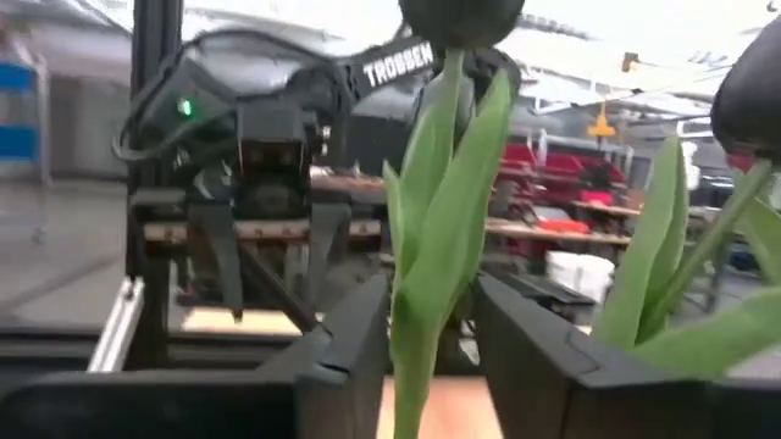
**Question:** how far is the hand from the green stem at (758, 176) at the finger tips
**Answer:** 8.6 cm.

